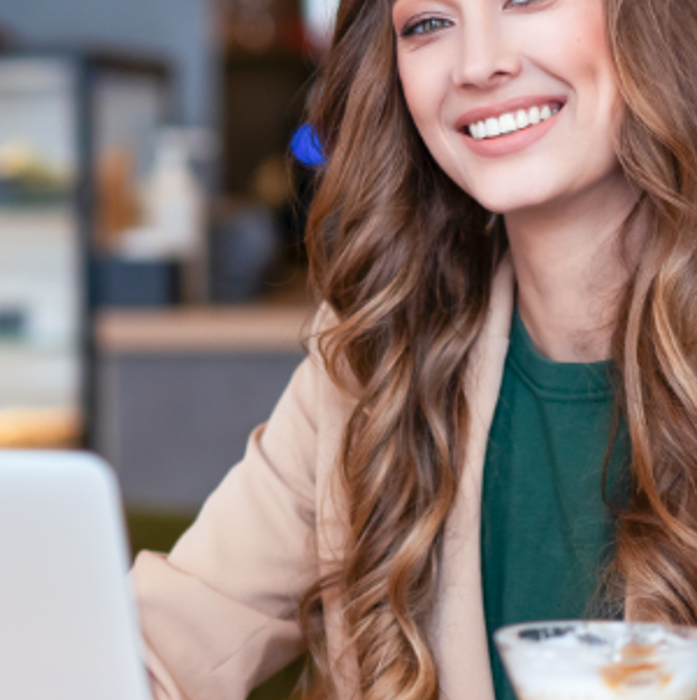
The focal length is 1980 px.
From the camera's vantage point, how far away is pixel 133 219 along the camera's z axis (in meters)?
4.18

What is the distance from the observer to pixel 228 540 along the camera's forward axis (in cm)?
151

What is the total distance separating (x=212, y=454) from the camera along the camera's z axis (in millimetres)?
3730

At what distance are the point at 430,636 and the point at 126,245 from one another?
2.68 meters

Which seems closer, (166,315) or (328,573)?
(328,573)

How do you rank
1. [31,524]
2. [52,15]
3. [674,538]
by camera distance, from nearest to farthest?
1. [31,524]
2. [674,538]
3. [52,15]

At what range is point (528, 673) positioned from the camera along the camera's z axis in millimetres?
879

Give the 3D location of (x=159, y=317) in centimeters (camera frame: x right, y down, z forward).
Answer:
(-36, -6, 378)

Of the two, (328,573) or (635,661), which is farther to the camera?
(328,573)

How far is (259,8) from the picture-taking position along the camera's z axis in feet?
18.1

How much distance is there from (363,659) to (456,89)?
0.42 metres

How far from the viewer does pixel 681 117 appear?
143 centimetres

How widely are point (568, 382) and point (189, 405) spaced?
2323 mm

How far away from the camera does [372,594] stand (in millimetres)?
1408

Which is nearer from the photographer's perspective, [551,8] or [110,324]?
[551,8]

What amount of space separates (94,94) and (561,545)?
262 centimetres

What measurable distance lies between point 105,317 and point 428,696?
2.50 m

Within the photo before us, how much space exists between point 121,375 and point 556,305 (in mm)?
2359

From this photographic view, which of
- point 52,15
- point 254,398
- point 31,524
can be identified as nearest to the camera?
point 31,524

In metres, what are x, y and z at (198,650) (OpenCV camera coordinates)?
(-0.11, 0.22, 1.43)

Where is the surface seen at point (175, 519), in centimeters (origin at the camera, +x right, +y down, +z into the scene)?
(-18, 18, 207)

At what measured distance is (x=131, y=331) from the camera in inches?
148

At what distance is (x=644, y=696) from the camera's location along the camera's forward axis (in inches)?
34.0
